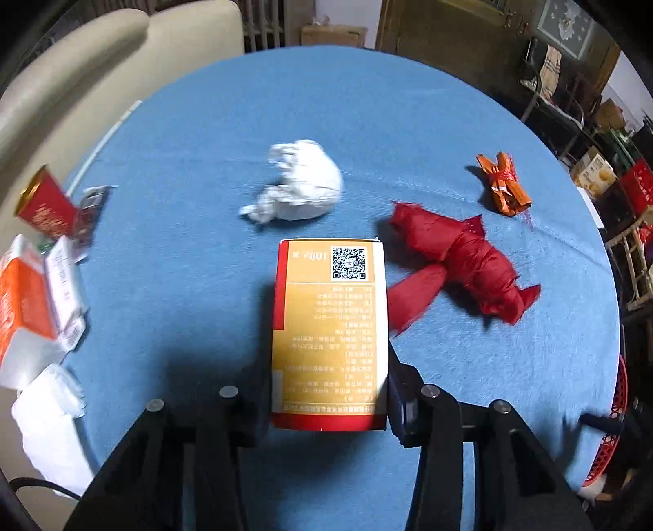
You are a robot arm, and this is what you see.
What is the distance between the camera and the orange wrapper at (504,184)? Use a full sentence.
From the lens, the orange wrapper at (504,184) is about 6.9 inches away.

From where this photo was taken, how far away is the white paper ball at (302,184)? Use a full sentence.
The white paper ball at (302,184) is at a depth of 5.3 inches.

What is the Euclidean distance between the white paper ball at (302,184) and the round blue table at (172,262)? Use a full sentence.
The distance separating the white paper ball at (302,184) and the round blue table at (172,262) is roughly 4.3 inches.

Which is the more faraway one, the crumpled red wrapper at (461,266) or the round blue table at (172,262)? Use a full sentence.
Between the crumpled red wrapper at (461,266) and the round blue table at (172,262), the object deeper in the scene is the round blue table.

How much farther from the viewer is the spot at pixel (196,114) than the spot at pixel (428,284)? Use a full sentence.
Relative to the camera, the spot at pixel (196,114) is deeper than the spot at pixel (428,284) by 4.0 inches.

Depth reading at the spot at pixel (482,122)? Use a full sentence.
From the viewpoint of this photo, the spot at pixel (482,122) is 9.9 inches away.

